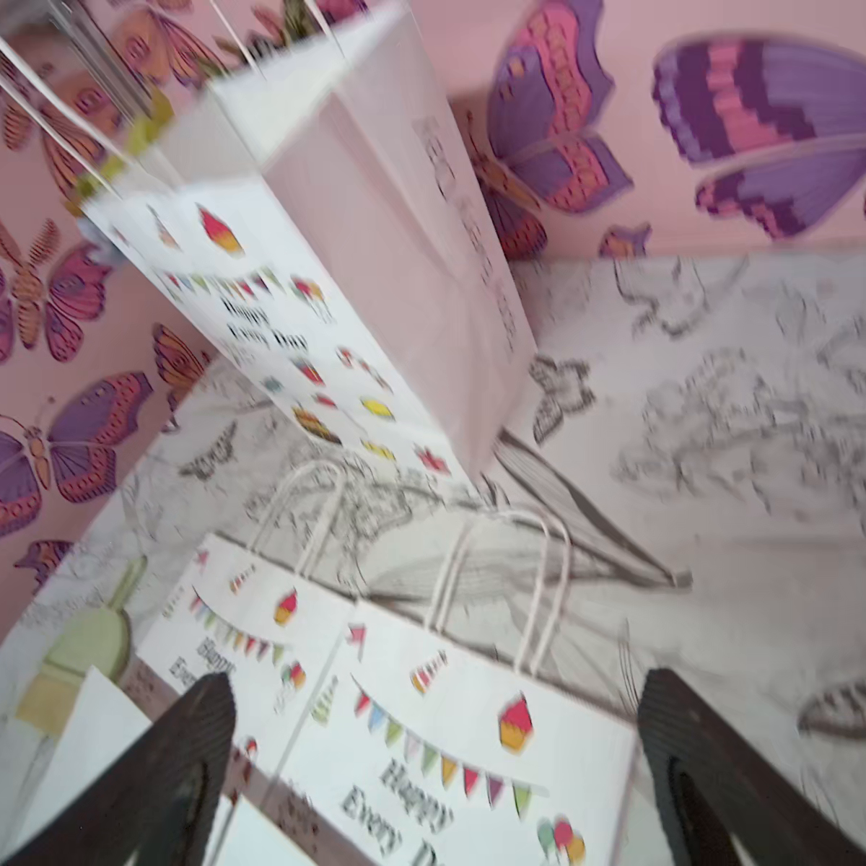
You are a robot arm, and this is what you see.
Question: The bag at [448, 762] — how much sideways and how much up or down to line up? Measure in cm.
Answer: right: 0.7; down: 21.9

